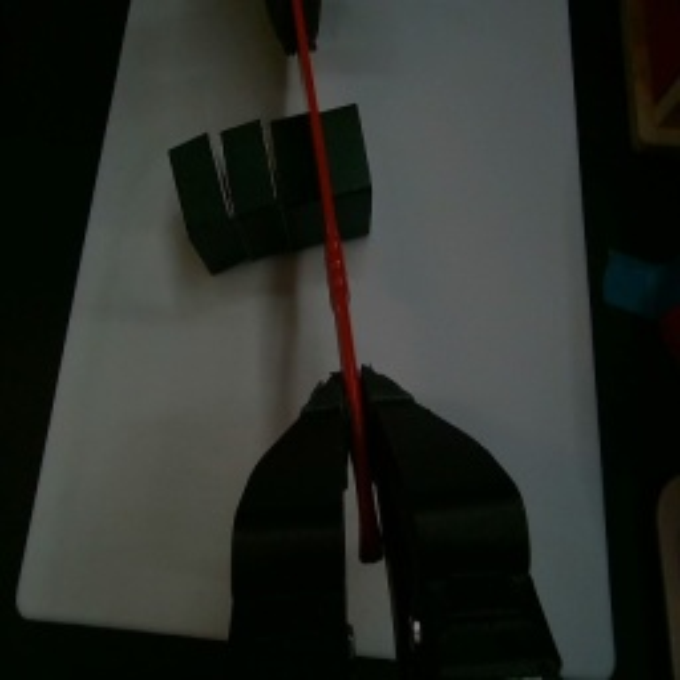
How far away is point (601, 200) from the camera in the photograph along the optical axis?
0.746 ft

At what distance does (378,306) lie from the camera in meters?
0.211

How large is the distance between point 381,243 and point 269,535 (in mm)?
165

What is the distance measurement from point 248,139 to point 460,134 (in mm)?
122

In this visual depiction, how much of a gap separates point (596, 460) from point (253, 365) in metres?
0.165

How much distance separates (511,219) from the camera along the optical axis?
22.4cm

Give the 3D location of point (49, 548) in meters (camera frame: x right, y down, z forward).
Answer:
(-0.129, 0.069, 0.183)

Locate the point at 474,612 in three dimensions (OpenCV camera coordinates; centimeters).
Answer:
(2.2, 3.3, 6.7)

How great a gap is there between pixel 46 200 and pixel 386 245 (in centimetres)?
18.8

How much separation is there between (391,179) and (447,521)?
18.3 centimetres

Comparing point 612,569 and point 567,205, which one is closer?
point 612,569

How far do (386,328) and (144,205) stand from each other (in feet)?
0.460

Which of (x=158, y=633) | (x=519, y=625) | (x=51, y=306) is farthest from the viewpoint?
(x=51, y=306)

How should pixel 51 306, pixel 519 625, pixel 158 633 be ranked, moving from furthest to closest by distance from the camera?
pixel 51 306 → pixel 158 633 → pixel 519 625

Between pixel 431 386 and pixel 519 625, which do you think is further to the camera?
pixel 431 386

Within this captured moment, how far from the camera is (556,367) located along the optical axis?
0.667 ft

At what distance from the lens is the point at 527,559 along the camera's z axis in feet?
0.236

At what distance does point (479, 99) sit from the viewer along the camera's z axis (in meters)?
0.243

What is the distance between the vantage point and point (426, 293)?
21.3 cm

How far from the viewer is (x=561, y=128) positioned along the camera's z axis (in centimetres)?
23.9

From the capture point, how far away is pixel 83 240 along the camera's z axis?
0.222 meters

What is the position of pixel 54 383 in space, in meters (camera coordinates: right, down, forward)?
(-0.140, 0.016, 0.202)

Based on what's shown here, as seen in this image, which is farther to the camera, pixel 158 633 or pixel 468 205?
pixel 468 205
